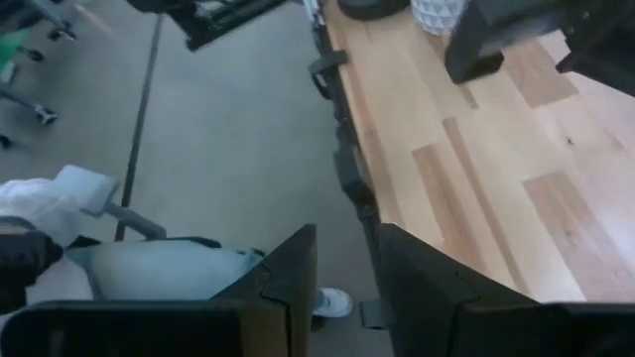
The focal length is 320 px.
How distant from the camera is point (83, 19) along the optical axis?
382.2 cm

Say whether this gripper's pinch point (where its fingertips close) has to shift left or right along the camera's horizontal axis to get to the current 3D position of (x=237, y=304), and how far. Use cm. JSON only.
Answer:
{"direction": "left", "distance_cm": 2.0}

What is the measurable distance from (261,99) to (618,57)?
1862 mm

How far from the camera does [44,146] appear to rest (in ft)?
9.084

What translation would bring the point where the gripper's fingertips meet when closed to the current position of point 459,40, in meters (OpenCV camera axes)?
(0.055, -0.083, 0.039)

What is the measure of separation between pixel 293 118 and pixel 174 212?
0.834m

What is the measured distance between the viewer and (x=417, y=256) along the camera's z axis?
0.261 feet

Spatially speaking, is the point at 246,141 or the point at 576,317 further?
the point at 246,141

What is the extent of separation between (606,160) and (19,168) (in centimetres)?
379.5

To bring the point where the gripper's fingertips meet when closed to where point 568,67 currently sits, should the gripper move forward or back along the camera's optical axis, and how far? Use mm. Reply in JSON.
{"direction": "forward", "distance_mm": 57}

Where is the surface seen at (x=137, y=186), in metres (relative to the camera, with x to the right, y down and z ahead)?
(-1.139, 0.042, 2.008)

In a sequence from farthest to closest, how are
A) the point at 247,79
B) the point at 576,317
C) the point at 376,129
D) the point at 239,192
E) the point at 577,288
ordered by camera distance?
the point at 247,79
the point at 239,192
the point at 376,129
the point at 577,288
the point at 576,317

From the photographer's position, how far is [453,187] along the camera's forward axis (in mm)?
339

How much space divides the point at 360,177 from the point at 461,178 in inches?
4.34

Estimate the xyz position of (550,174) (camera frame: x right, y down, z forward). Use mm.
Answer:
(223, -6, 309)

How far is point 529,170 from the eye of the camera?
0.318 m

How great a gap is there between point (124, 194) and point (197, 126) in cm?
63.5

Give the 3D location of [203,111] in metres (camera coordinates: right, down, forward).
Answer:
(-0.743, -0.442, 2.073)

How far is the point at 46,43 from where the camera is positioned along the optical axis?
12.861ft

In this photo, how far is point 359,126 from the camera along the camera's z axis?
1.381ft

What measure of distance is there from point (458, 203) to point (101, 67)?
362.8cm

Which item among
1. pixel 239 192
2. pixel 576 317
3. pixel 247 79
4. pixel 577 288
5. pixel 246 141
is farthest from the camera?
pixel 247 79

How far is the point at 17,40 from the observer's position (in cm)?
341.4

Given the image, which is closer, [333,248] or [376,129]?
[376,129]

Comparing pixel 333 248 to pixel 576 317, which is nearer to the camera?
pixel 576 317

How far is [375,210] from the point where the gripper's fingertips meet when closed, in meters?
0.259

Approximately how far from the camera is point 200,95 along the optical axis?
2.167 metres
